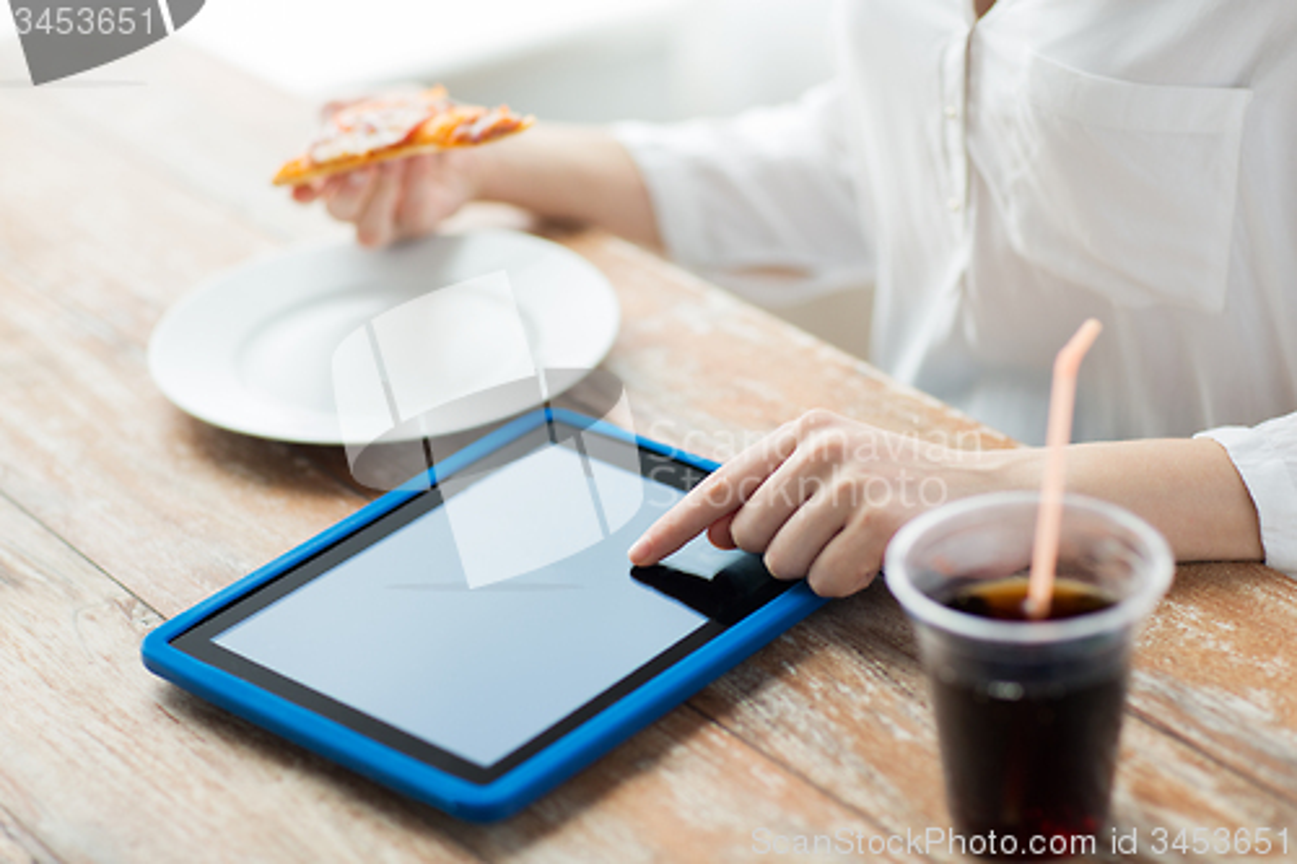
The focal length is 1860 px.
Determine the distance from the pink drinking straw at <1057, 468> to the tablet computer at <486, 621>.
27.0 centimeters
What's the straight distance from the plastic cup at <1028, 668> over to the blue tablet case at <418, 771>?
23.6 centimeters
Which of the pink drinking straw and the pizza slice is at the greater distance from the camera?
The pizza slice
